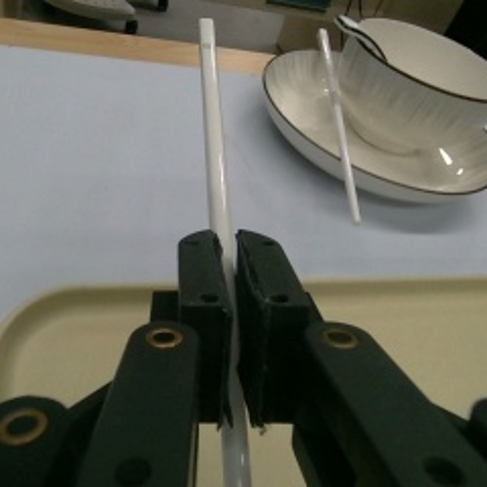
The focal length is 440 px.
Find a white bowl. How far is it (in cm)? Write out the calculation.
Position in the image: (423, 96)
Endpoints: (341, 56), (483, 127)
Apparent size = √((483 - 341)² + (127 - 56)²) = 159 px
True size ≈ 10.2 cm
Distance from the camera = focal length × true size / apparent size = 440 × 10.2 / 159 = 28.2 cm
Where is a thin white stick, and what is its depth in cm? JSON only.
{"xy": [337, 106], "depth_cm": 29.4}
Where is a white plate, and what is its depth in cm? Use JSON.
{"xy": [427, 177], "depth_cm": 31.6}
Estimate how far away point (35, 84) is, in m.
0.307
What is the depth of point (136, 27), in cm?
184.4
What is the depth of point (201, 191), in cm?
26.6
